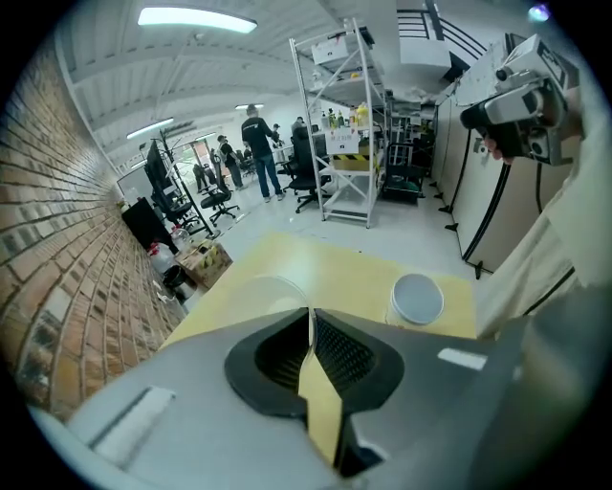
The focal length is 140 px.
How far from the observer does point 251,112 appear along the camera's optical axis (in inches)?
70.52

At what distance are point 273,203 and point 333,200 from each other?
3.930ft

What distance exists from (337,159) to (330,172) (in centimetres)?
16.0

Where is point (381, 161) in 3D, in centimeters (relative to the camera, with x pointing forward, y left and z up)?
(168.0, -98.6, 105.3)

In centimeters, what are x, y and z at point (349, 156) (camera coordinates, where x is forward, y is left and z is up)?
(127.7, -41.1, 81.8)

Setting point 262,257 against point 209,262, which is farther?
point 209,262

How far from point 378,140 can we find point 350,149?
1.281m

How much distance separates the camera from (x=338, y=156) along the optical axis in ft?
4.445

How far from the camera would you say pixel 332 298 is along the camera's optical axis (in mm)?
285

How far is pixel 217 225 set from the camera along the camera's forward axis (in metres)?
2.334

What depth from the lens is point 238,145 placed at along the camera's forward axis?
152.22 inches

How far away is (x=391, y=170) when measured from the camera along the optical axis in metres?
1.671

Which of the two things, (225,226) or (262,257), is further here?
(225,226)

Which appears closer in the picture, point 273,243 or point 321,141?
point 273,243

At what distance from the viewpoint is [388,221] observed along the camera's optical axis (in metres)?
1.574

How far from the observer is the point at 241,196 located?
3.244 meters

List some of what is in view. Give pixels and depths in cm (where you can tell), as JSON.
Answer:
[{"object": "pale cup", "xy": [415, 300], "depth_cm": 16.6}, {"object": "clear plastic cup", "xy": [260, 300]}]

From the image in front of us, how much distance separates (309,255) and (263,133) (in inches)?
93.69
